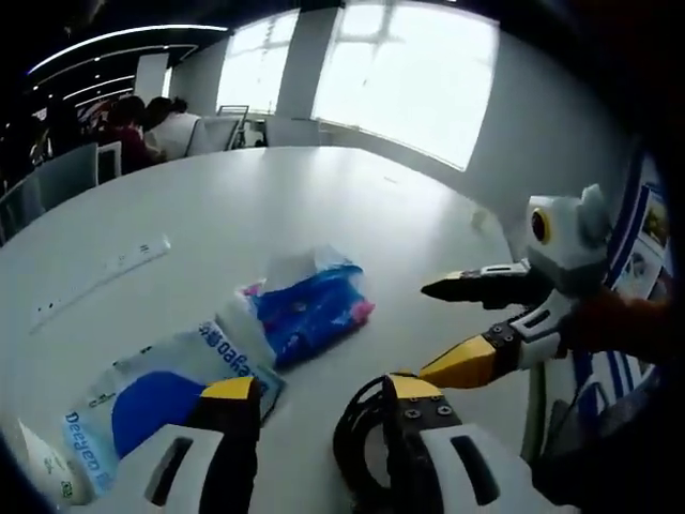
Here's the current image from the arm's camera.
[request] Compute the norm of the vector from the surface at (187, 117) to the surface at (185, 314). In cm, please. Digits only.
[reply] 126.2
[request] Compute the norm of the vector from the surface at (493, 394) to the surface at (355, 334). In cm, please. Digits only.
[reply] 19.5
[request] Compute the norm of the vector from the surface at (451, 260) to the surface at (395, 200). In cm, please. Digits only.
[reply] 24.4
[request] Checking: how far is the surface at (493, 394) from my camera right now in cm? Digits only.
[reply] 19.6
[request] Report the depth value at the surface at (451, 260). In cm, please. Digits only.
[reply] 39.3
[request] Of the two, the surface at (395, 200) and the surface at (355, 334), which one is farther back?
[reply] surface at (395, 200)
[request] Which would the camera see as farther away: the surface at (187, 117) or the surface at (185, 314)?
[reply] surface at (187, 117)
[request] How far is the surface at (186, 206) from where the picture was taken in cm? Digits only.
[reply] 37.9
